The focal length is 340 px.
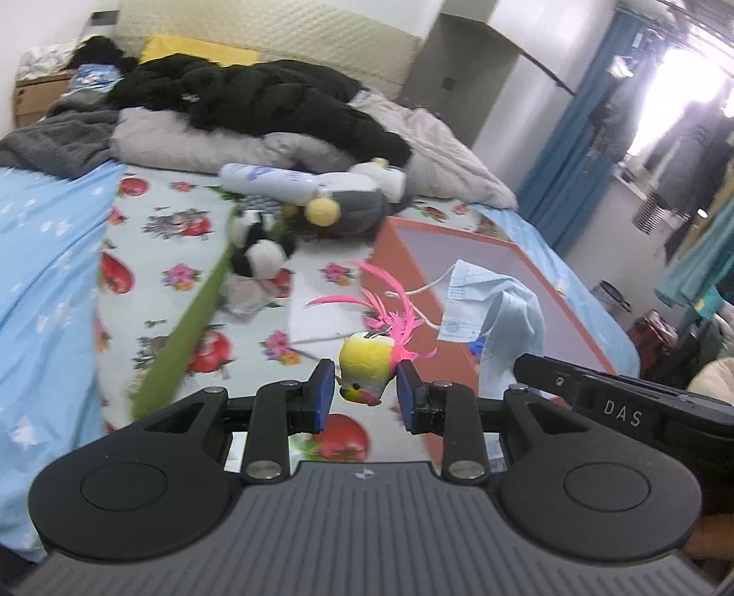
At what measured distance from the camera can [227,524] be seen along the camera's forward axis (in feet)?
0.142

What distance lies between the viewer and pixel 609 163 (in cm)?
186.6

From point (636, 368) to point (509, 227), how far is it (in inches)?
25.38

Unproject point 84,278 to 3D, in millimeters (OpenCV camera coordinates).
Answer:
(-381, -13, 348)

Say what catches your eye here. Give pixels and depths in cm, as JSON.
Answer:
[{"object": "box", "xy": [567, 330], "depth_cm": 51.9}, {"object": "grey plush", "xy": [353, 206], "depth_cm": 57.4}, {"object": "bed", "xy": [152, 257], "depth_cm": 43.4}]

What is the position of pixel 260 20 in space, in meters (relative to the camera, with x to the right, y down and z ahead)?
(-0.575, -1.446, 1.375)

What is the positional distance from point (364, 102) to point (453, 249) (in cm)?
87.7

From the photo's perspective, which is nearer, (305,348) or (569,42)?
(305,348)

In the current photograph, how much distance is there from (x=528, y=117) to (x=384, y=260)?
7.197 feet

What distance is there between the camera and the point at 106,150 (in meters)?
0.551

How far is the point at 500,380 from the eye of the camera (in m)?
0.192

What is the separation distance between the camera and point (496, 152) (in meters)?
2.167

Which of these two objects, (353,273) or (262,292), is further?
(353,273)

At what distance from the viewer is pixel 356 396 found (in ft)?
0.507

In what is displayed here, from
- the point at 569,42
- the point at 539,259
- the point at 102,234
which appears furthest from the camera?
the point at 569,42

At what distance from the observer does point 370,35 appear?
5.442 ft

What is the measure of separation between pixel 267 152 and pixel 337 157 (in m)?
0.166

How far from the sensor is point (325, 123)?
0.723m
